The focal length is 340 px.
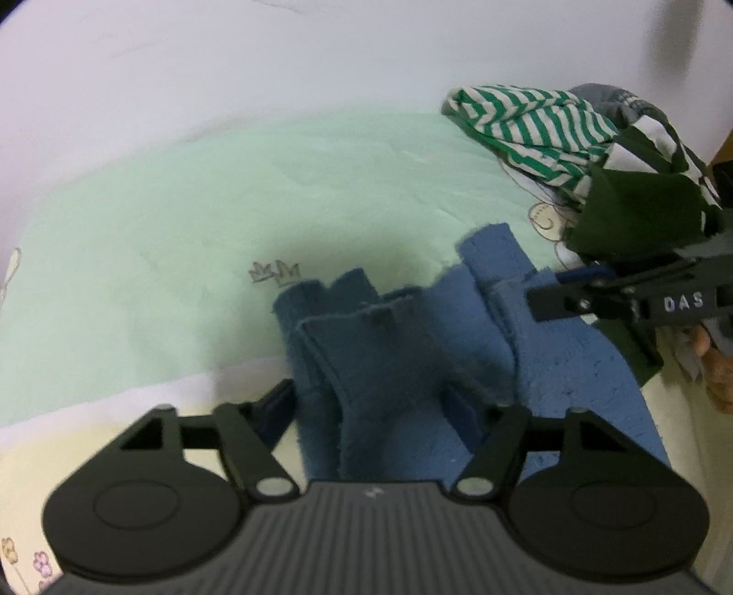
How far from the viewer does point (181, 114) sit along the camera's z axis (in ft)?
0.73

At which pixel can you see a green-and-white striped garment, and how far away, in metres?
[527,123], 0.279 metres

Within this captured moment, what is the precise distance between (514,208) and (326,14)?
0.767 ft

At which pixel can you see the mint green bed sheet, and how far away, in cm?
(183, 205), 20.9 cm

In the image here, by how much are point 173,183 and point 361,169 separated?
0.15m

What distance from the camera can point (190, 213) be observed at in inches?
8.10

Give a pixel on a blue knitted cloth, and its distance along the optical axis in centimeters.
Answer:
[390,343], 13.9 centimeters

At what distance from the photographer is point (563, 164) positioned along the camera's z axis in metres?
0.28

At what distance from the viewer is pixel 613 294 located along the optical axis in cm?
14.2

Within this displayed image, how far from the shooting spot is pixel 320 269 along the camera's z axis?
0.20m

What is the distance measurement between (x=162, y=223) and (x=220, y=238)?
5.0cm

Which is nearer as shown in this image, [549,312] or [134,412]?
[134,412]

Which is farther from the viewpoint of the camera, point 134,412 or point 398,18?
point 398,18

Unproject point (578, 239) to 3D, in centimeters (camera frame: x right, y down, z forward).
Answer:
(16.4, -5.4, 24.5)

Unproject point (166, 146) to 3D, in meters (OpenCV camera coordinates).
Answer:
(-0.191, -0.141, 0.237)

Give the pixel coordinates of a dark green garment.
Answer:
[642, 205]

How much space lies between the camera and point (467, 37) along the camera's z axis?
255 mm

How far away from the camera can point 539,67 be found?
0.995ft

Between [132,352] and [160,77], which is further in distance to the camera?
[160,77]

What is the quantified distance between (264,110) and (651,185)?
350 millimetres

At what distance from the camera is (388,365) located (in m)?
0.13
